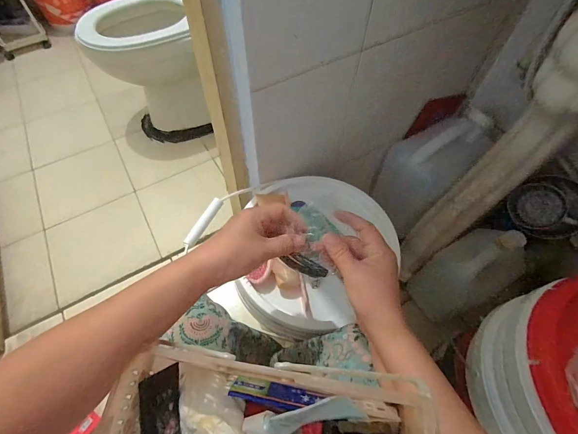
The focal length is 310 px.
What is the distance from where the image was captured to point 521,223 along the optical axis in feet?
2.69

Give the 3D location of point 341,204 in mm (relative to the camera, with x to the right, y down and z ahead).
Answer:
(101, -27, 605)

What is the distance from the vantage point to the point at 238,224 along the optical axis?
0.32 metres

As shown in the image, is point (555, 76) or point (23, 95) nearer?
point (555, 76)

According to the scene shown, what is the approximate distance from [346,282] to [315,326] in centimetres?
17.2

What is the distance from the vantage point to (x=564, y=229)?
0.72 meters

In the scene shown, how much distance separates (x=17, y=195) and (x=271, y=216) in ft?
3.81

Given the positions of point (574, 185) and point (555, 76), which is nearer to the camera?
point (555, 76)

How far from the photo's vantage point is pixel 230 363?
0.26m

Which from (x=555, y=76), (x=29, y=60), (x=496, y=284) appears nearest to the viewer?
(x=555, y=76)

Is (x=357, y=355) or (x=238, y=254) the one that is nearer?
(x=238, y=254)

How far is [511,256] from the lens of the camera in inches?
26.81

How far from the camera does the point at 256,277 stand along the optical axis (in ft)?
1.67

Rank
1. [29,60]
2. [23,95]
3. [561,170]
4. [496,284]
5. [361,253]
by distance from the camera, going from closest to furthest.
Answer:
[361,253] → [496,284] → [561,170] → [23,95] → [29,60]

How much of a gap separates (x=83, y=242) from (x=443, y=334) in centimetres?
106.8

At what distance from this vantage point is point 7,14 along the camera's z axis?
54.25 inches

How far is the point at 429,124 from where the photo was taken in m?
0.78

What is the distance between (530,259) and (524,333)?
1.561 ft

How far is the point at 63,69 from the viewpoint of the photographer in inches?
54.40

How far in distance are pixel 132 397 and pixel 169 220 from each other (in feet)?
2.64

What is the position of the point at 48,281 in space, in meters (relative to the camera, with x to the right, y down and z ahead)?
(-0.725, 0.191, 0.912)

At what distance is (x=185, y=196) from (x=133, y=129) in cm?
43.1

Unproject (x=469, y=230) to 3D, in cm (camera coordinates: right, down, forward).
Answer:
(41.4, 2.9, 73.0)
